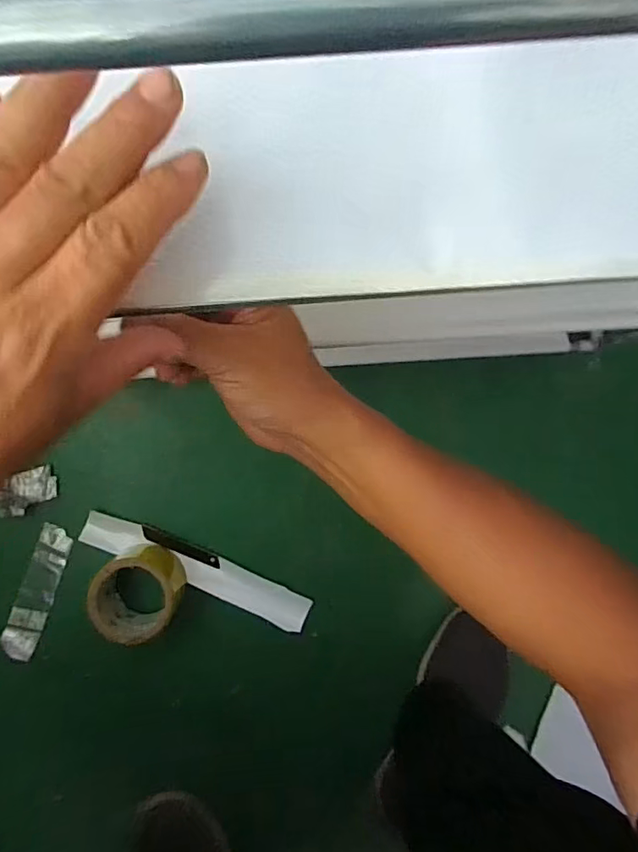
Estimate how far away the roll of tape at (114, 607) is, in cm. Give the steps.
Endpoints: (136, 547), (136, 646)
Real span ≈ 11.2 cm
Span in pixels = 646 - 547 = 99 px
Focal length ≈ 510 px
Depth = focal length · real span / span in pixels = 510 · 11.2 / 99 = 57.7 cm
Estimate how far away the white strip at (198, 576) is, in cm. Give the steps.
Endpoints: (85, 521), (307, 617)
Real span ≈ 28.8 cm
Span in pixels = √((307 - 85)² + (617 - 521)²) = 242 px
Depth = focal length · real span / span in pixels = 510 · 28.8 / 242 = 60.7 cm
